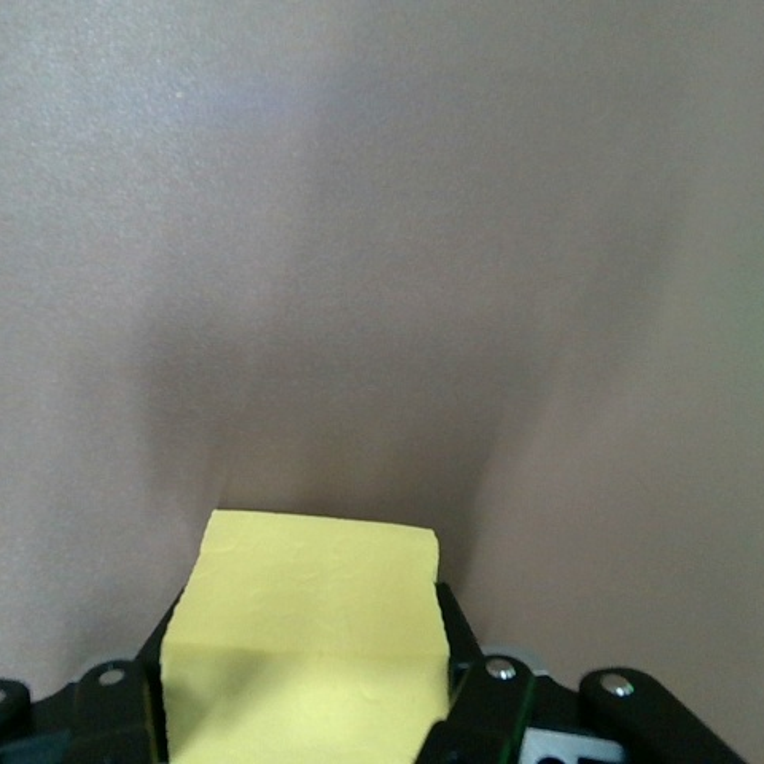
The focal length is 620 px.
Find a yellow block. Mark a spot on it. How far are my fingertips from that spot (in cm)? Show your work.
Where the fingertips would meet: pixel (317, 608), depth: about 16.4 cm
Yellow block: pixel (303, 651), depth: about 11.1 cm
Ahead = object depth - fingertip depth = 11.1 - 16.4 = -5.3 cm
Right of the fingertips: about 0.1 cm
Down from the fingertips: about -1.1 cm
Straight-line distance = sqrt(ahead^2 + right^2 + down^2) = sqrt((-5.3)^2 + 0.1^2 + (-1.1)^2) = 5.4 cm
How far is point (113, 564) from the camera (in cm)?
16.9
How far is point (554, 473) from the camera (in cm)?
19.4
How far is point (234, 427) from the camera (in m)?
0.170
